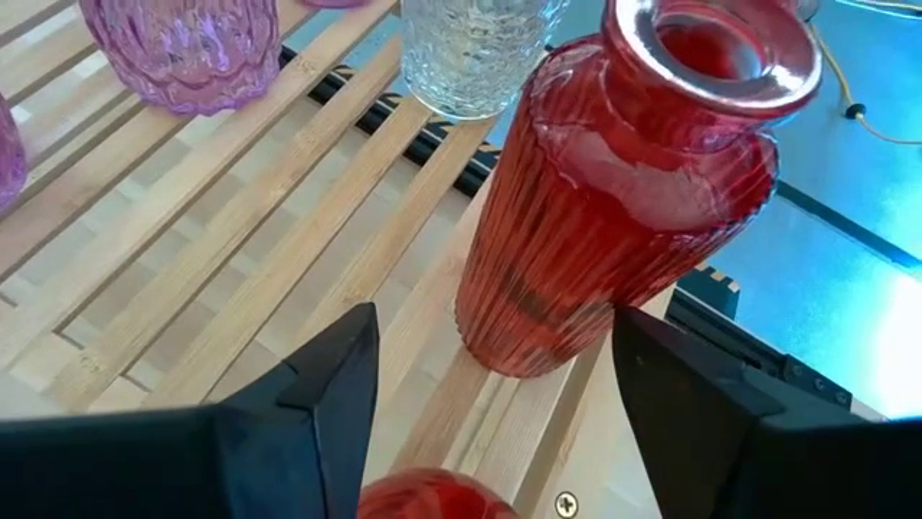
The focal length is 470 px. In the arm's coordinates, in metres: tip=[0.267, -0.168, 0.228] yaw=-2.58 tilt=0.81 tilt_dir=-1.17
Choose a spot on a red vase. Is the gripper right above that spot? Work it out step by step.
Red vase: at (636, 173)
Spot straight below the gripper: (455, 391)
Gap right in the image ≈ 0.015 m
Gap up in the image ≈ 0.020 m
Image right, in the arm's axes = (cos(yaw), sin(yaw)) = (cos(-2.58), sin(-2.58)) = (-0.846, -0.533)
Image up, in the arm's axes = (-sin(yaw), cos(yaw)) = (0.533, -0.846)
Move = gap right × image right + gap up × image up = 0.015 × (-0.846, -0.533) + 0.020 × (0.533, -0.846) = (-0.002, -0.025) m
New position = tip + move = (0.267, -0.168) + (-0.002, -0.025) = (0.265, -0.193) m
Distance to move = √((-0.002)² + (-0.025)²) = 0.025 m
Lined up (within 0.02 m)? 0.025 ≥ 0.02, so no
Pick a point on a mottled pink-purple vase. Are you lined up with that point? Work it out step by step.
Mottled pink-purple vase: at (193, 49)
Spot straight below the gripper: (455, 391)
Gap right in the image ≈ -0.103 m
Gap up in the image ≈ 0.112 m
Image right, in the arm's axes = (cos(yaw), sin(yaw)) = (cos(-2.58), sin(-2.58)) = (-0.846, -0.533)
Image up, in the arm's axes = (-sin(yaw), cos(yaw)) = (0.533, -0.846)
Move = gap right × image right + gap up × image up = -0.103 × (-0.846, -0.533) + 0.112 × (0.533, -0.846) = (0.147, -0.040) m
New position = tip + move = (0.267, -0.168) + (0.147, -0.040) = (0.414, -0.208) m
Distance to move = √(0.147² + (-0.040)²) = 0.152 m
Lined up (within 0.02 m)? 0.152 ≥ 0.02, so no
